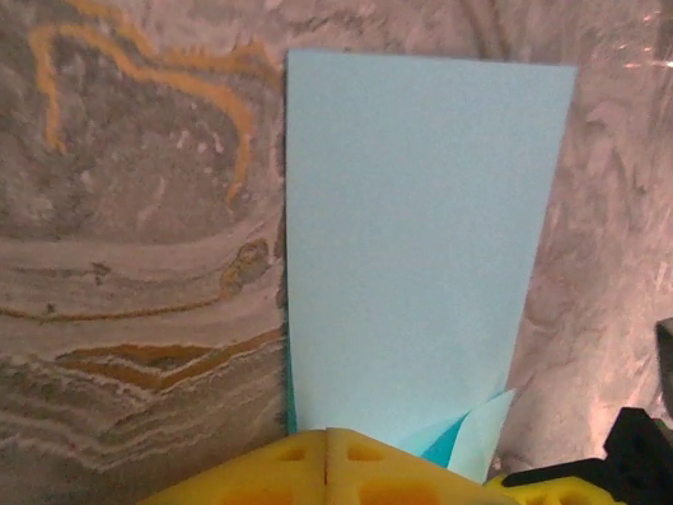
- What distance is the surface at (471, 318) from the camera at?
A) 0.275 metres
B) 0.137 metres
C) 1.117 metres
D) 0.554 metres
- B
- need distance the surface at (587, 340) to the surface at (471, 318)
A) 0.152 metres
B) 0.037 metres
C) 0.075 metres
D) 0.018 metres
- A
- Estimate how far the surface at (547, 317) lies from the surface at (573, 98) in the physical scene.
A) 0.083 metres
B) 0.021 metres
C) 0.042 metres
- A
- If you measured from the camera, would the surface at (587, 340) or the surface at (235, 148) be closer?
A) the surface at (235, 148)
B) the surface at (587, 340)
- A
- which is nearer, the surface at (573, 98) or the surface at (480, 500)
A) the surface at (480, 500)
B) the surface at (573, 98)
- A
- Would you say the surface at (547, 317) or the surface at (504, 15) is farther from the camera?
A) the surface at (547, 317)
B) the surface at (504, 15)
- A
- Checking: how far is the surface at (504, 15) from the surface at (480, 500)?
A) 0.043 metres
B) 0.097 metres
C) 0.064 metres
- B
